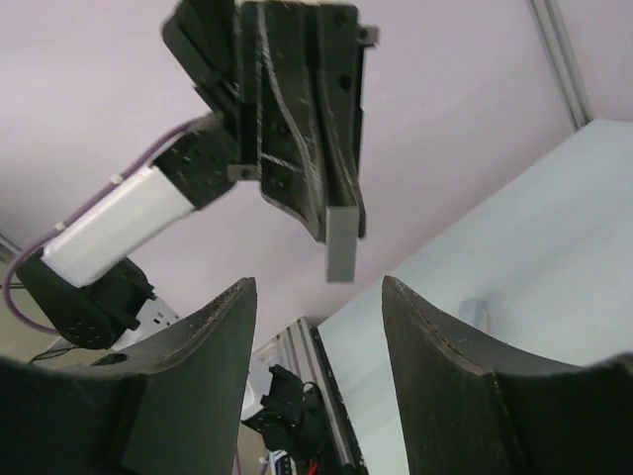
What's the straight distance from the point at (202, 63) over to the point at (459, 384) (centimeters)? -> 29.0 centimeters
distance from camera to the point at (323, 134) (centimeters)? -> 18.5 centimeters
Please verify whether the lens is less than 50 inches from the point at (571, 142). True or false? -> true
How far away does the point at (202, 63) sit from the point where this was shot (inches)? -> 11.2 inches
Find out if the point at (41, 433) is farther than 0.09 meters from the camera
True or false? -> false
